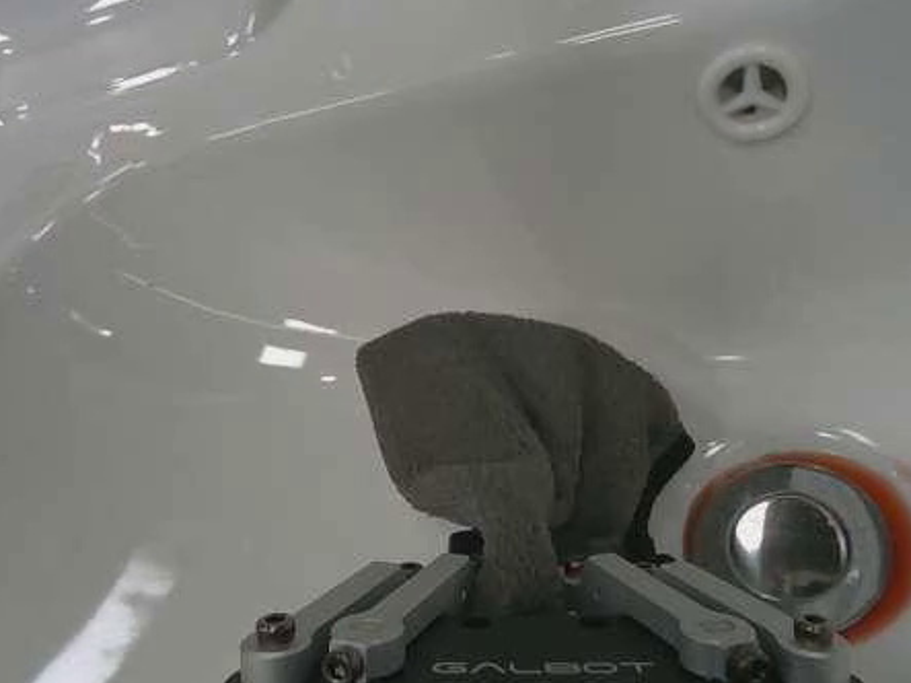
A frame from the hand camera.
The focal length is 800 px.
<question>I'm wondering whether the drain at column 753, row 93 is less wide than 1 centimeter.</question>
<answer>no</answer>
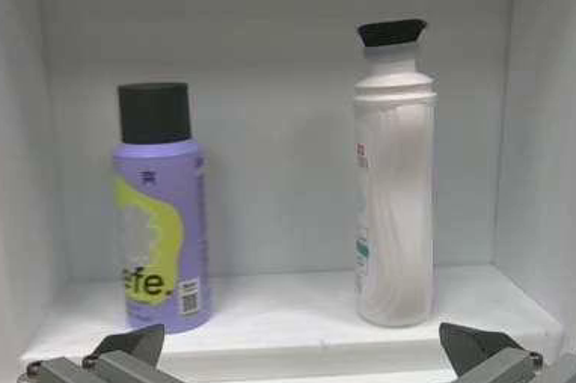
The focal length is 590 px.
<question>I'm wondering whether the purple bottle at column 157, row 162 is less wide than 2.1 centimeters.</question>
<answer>no</answer>
